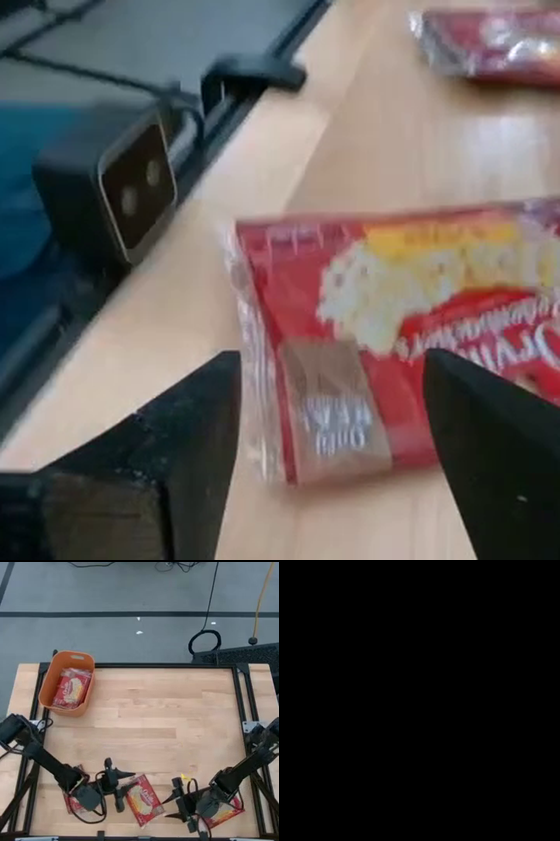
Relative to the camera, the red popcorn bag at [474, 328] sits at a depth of 17 cm.
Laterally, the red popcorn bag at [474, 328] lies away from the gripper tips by 5 cm right.
